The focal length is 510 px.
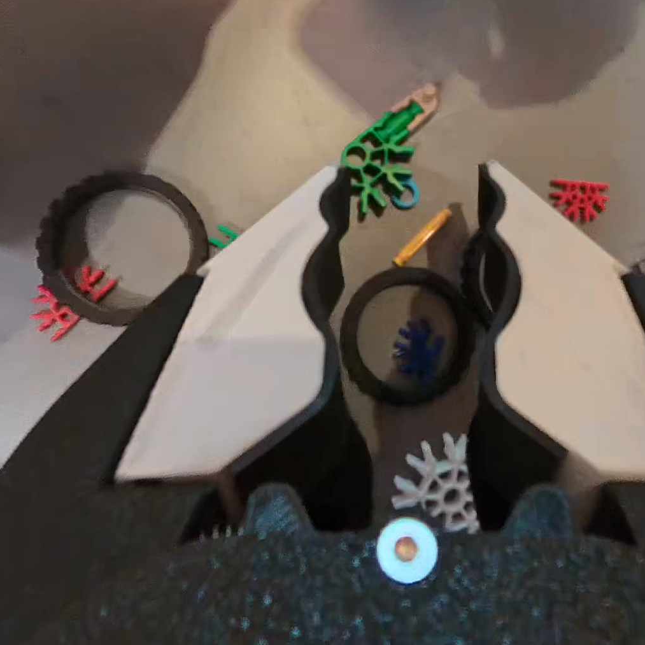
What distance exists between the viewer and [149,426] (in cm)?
7.7

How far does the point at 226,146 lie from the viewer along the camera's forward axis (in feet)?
0.535

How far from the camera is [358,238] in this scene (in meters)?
0.169

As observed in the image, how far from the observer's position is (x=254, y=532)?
0.208 ft

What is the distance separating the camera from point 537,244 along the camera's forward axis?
9.3 cm

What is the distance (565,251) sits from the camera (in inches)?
3.58

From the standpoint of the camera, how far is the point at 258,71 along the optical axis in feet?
0.524

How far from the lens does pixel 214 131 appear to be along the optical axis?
16.2 cm

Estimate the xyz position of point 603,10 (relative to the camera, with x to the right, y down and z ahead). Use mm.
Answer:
(106, -119, 160)

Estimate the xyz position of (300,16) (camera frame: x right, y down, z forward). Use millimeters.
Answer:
(-7, -102, 158)

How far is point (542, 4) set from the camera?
0.523 feet
